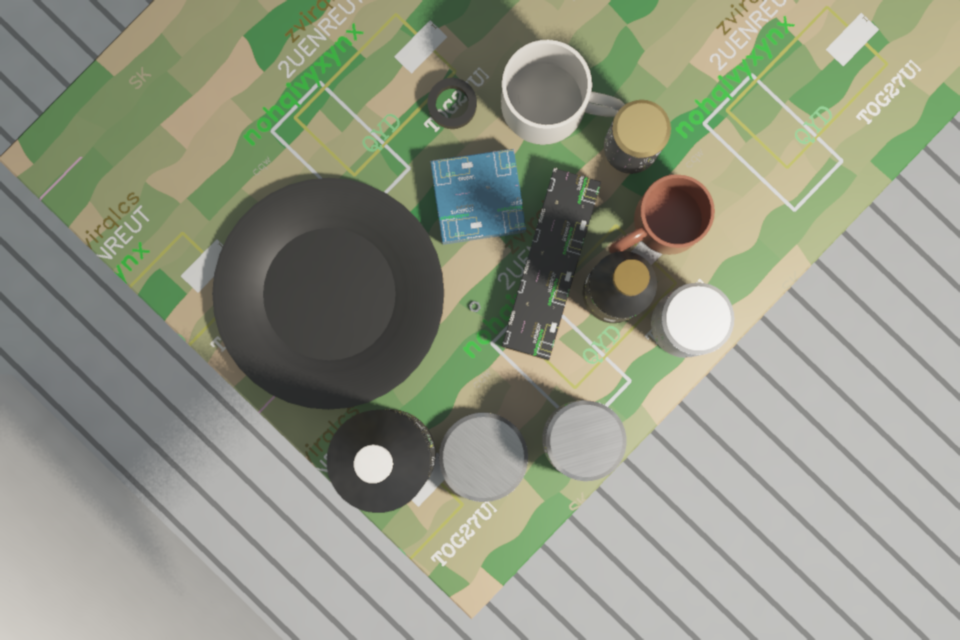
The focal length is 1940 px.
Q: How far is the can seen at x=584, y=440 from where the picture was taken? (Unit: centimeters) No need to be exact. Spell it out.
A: One hundred seventy-seven centimetres
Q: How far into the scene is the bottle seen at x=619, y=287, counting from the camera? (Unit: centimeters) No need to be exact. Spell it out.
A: One hundred sixty-six centimetres
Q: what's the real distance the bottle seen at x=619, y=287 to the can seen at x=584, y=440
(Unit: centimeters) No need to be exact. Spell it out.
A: Eighteen centimetres
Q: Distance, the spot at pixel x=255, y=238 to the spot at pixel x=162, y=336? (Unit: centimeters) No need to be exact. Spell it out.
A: Ninety-six centimetres
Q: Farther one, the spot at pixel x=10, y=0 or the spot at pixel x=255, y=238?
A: The spot at pixel x=10, y=0
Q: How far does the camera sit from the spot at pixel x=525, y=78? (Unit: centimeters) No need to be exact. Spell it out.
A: One hundred ninety centimetres
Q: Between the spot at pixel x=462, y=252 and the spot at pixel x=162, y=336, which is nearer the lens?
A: The spot at pixel x=462, y=252
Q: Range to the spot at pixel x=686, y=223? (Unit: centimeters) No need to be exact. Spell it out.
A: One hundred eighty-nine centimetres
